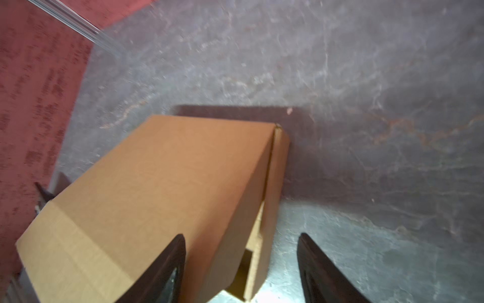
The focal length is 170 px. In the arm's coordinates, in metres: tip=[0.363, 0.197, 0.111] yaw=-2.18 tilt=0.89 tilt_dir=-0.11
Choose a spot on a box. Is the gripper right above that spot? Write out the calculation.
Box: pixel (190, 178)
Going straight down, the gripper lands at: (284, 223)
Offset right in the image ≈ -0.055 m
Offset up in the image ≈ 0.039 m
Image right, in the arm's axes = (cos(yaw), sin(yaw)) = (cos(-2.18), sin(-2.18)) = (-0.572, -0.820)
Image up, in the arm's axes = (-sin(yaw), cos(yaw)) = (0.820, -0.572)
Move = offset right · image right + offset up · image up = -0.055 · (-0.572, -0.820) + 0.039 · (0.820, -0.572) = (0.063, 0.023) m
Goal = tip + move = (0.363, 0.197) + (0.063, 0.023) = (0.426, 0.220) m
Length of the move = √(0.063² + 0.023²) = 0.067 m
Lined up (within 0.02 m)? 0.067 ≥ 0.02, so no
